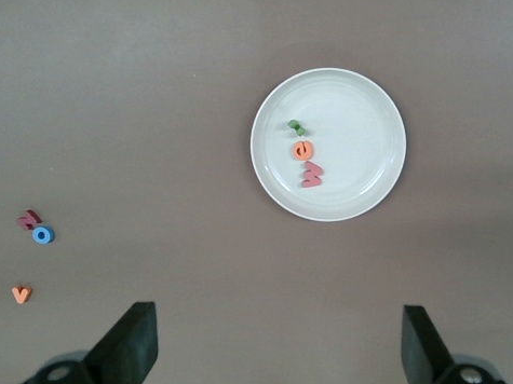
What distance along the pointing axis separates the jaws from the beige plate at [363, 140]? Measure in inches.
Looking down the gripper's axis, the fingertips are behind the beige plate at [363, 140] by 15.5 inches.
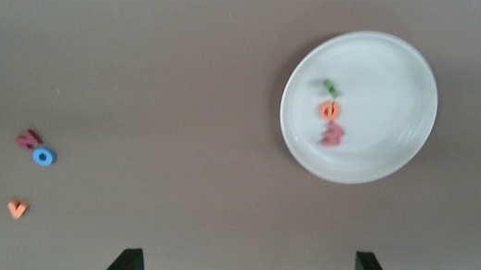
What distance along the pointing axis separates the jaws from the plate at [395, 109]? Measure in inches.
Looking down the gripper's axis, the fingertips are behind the plate at [395, 109] by 12.3 inches.
